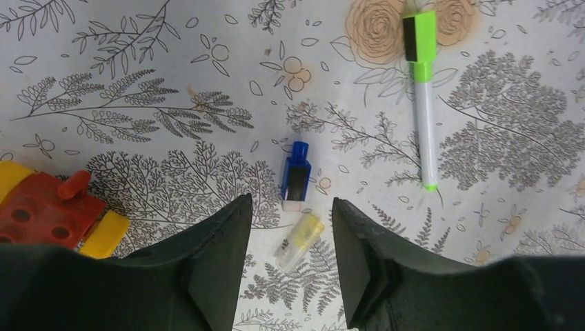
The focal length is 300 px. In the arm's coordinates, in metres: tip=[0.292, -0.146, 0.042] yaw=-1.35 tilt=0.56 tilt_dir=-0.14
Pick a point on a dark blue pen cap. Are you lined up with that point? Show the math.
Dark blue pen cap: at (299, 146)
Where the gripper would land: (282, 189)
Error right in the image ≈ 0.010 m
Error up in the image ≈ 0.023 m
Image right, in the arm's axes = (cos(yaw), sin(yaw)) = (cos(-1.35), sin(-1.35)) = (0.219, -0.976)
Image up, in the arm's axes = (-sin(yaw), cos(yaw)) = (0.976, 0.219)
Move = error right × image right + error up × image up = 0.010 × (0.219, -0.976) + 0.023 × (0.976, 0.219) = (0.025, -0.005) m
Target = tip + move = (0.292, -0.146) + (0.025, -0.005) = (0.317, -0.151) m
Length of the move = √(0.025² + (-0.005)²) = 0.025 m
Lined up (within 0.02 m)? 0.025 ≥ 0.02, so no
